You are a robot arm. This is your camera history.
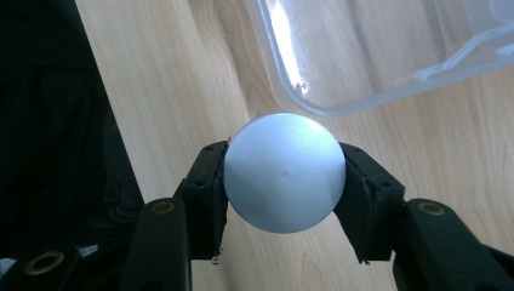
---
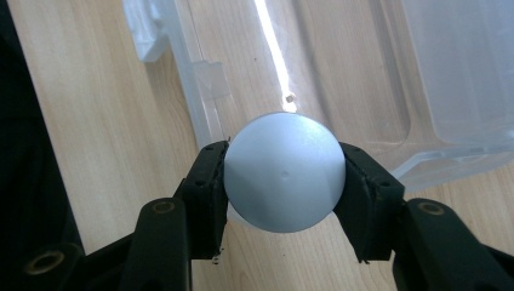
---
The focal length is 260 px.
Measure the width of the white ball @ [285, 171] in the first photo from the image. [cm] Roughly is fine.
4
